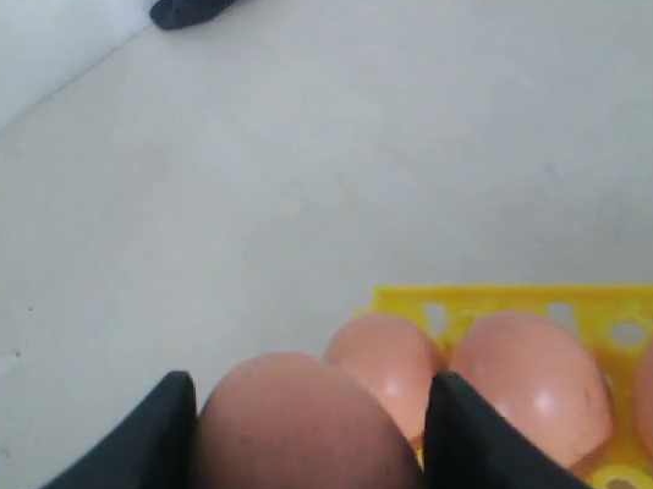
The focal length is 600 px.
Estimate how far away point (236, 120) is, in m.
0.48
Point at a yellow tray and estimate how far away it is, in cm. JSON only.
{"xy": [614, 319], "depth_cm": 21.1}
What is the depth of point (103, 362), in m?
0.36
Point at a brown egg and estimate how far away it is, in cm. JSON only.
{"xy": [307, 482], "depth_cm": 8.5}
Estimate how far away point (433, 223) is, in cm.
31.3
